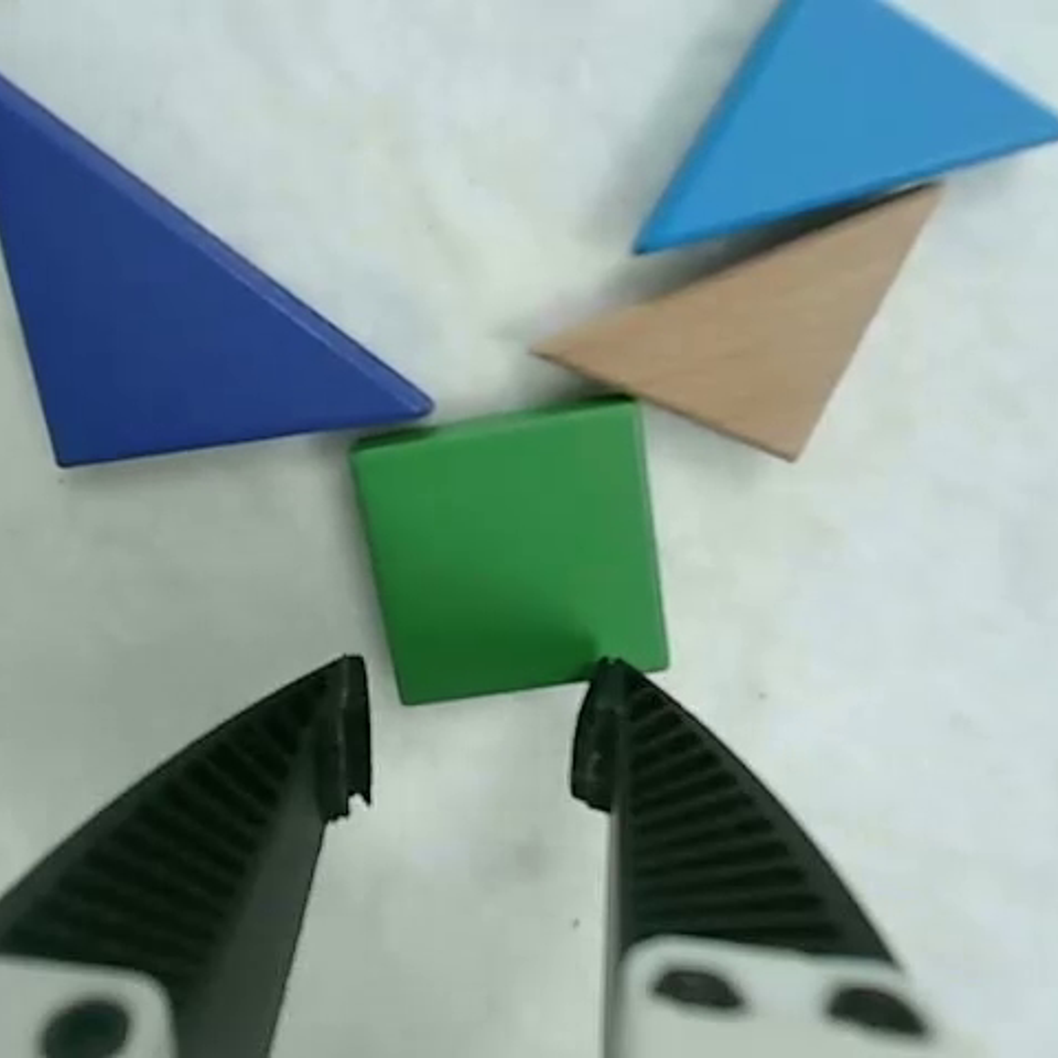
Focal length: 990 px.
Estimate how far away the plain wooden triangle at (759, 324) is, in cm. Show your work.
Physical size: about 2.2 cm
Endpoints: (735, 263), (806, 439)
Size in the image = sqrt((806 - 735)^2 + (439 - 263)^2) = 190 px
Distance from the camera = focal length * physical size / size in the image = 990 * 2.2 / 190 = 11.5 cm
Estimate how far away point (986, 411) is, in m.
0.12
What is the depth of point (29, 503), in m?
0.13
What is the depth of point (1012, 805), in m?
0.14
